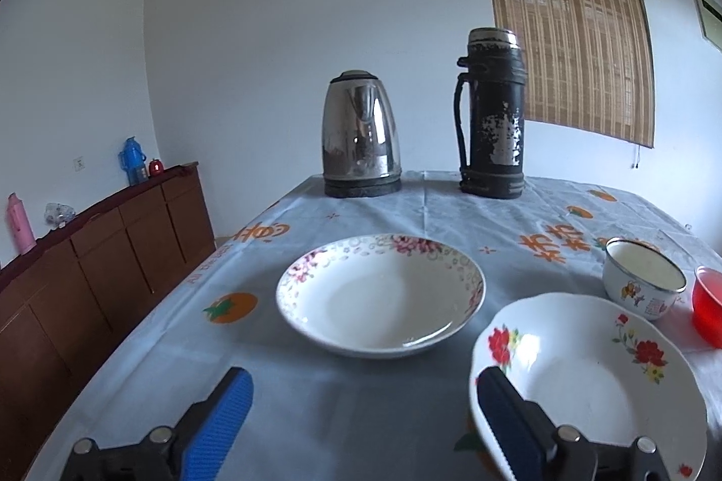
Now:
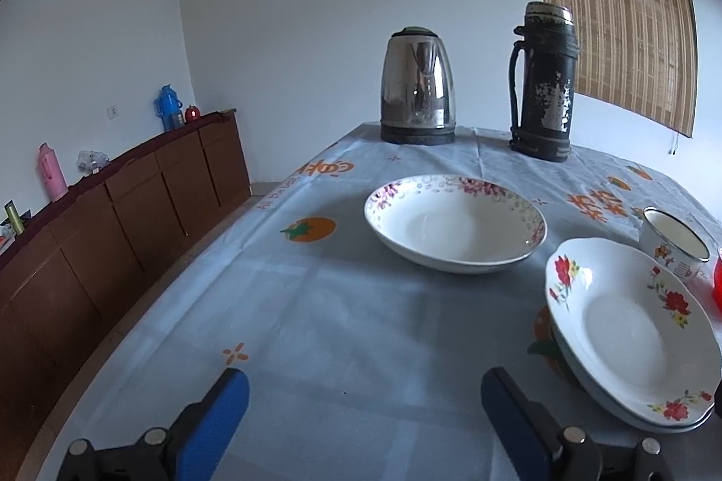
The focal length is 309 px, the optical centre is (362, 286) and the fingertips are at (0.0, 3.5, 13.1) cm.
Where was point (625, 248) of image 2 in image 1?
[583, 299]
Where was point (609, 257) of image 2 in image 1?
[562, 314]
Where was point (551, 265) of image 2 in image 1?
[483, 343]
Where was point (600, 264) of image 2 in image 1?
[551, 326]
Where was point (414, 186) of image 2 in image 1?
[341, 251]
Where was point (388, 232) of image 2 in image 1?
[303, 311]
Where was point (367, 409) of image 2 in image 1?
out of view
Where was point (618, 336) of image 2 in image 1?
[573, 412]
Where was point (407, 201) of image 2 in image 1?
[332, 269]
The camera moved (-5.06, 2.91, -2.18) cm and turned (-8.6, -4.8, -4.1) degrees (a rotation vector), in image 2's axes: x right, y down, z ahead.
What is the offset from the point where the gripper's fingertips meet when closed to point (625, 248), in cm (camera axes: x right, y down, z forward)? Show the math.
In image 1: (583, 299)
Lens distortion: too large to triangulate
Depth by eye ≈ 20.2 cm
Right of the camera ≈ 23.7 cm
Down from the camera ≈ -3.4 cm
Offset = (right, down, depth) - fingertips = (23.7, -3.4, 20.2) - (0.0, 3.5, 13.1) = (23.7, -6.9, 7.1) cm
Between the fingers? no
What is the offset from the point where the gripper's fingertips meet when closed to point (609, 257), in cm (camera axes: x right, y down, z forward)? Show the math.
In image 1: (562, 314)
Lens distortion: too large to triangulate
Depth by eye ≈ 20.2 cm
Right of the camera ≈ 21.2 cm
Down from the camera ≈ -2.5 cm
Offset = (right, down, depth) - fingertips = (21.2, -2.5, 20.2) - (0.0, 3.5, 13.1) = (21.2, -6.0, 7.1) cm
Between the fingers? no
